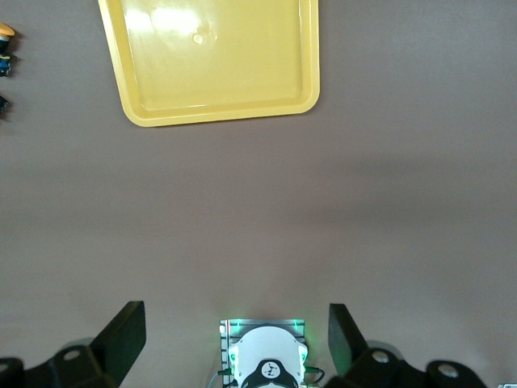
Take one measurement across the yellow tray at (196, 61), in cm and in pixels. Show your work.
Physical span ≈ 33.4 cm
Edges: (113, 63), (318, 63)
Span in pixels = 318 - 113 = 205 px
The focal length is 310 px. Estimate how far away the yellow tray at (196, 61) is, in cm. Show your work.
Distance = focal length × physical span / span in pixels = 310 × 33.4 / 205 = 50.5 cm
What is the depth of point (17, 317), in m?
0.71
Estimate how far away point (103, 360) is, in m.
0.11
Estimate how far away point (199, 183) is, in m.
0.61
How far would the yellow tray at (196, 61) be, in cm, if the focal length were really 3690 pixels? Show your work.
Distance = focal length × physical span / span in pixels = 3690 × 33.4 / 205 = 601.2 cm
